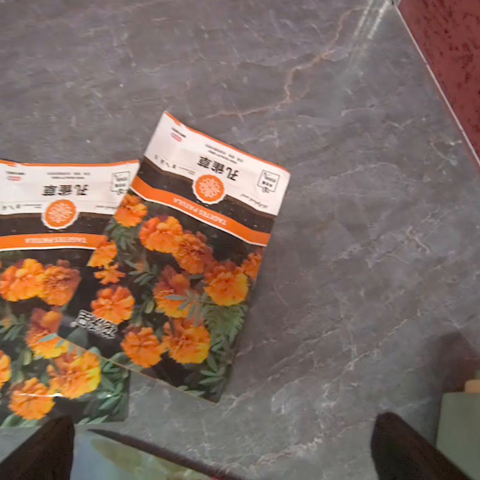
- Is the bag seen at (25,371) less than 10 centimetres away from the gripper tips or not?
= no
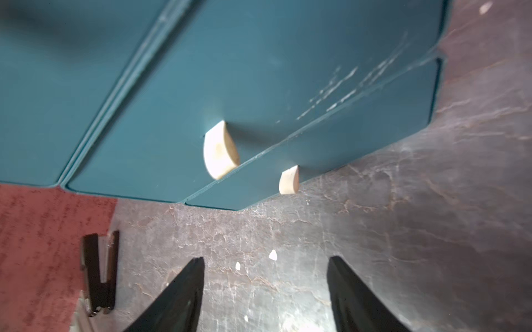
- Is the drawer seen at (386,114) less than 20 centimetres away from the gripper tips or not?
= yes
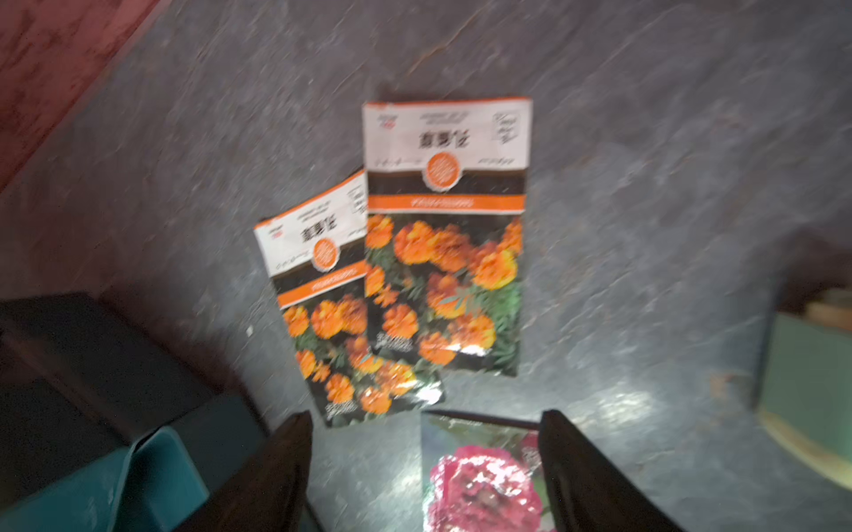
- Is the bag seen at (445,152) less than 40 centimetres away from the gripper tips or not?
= yes
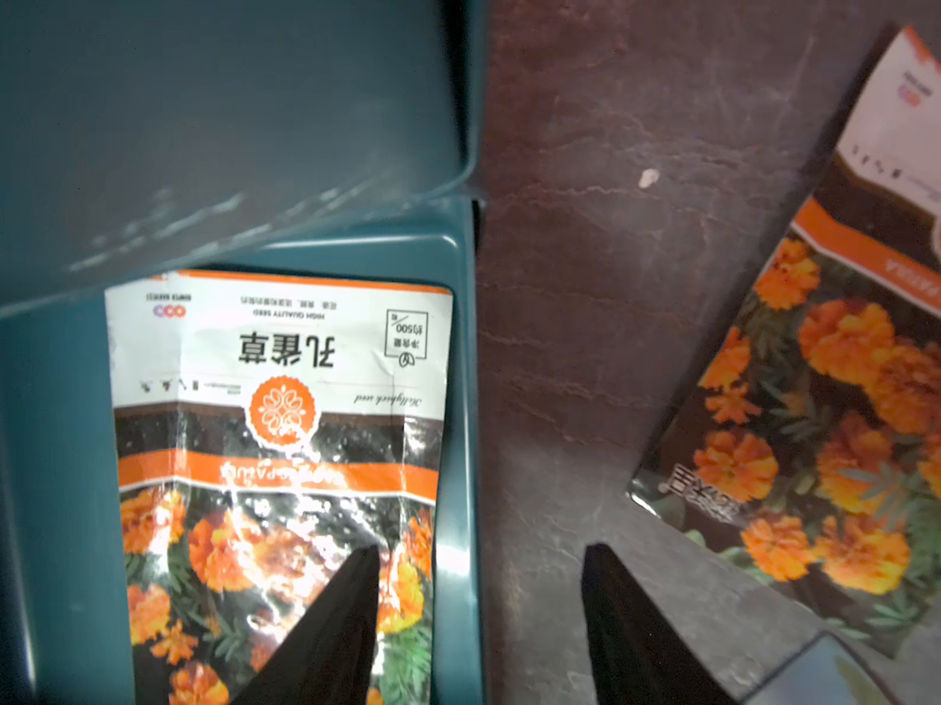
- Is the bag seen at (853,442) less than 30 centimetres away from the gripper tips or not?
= yes
